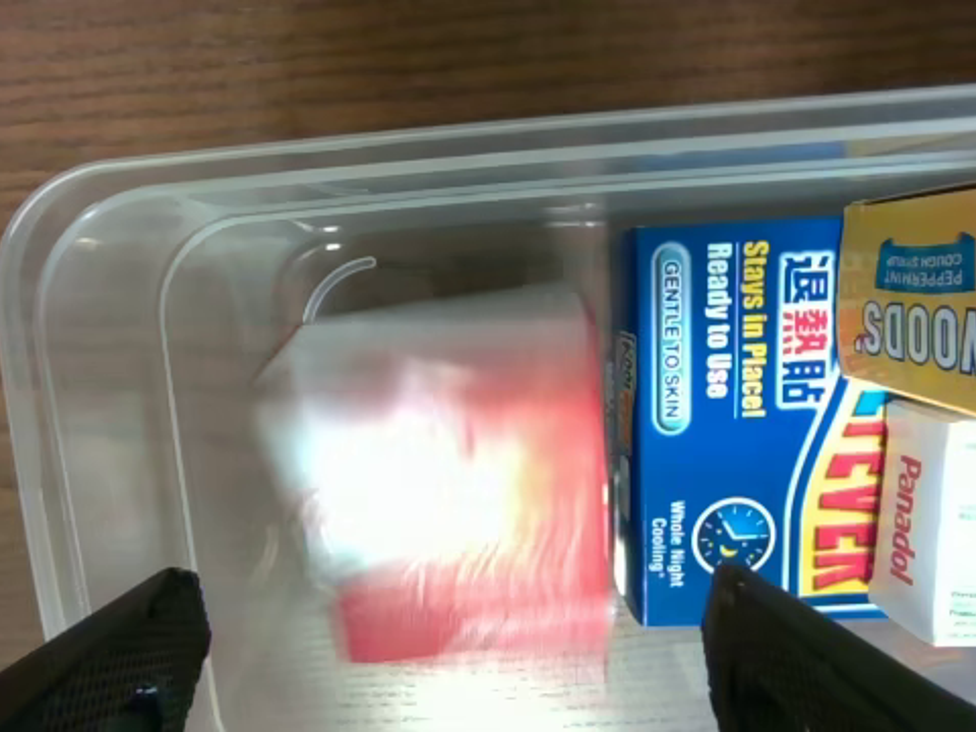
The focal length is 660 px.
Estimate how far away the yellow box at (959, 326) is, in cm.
11.9
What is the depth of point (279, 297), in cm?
18.9
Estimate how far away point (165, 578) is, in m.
0.087
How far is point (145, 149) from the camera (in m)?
0.183
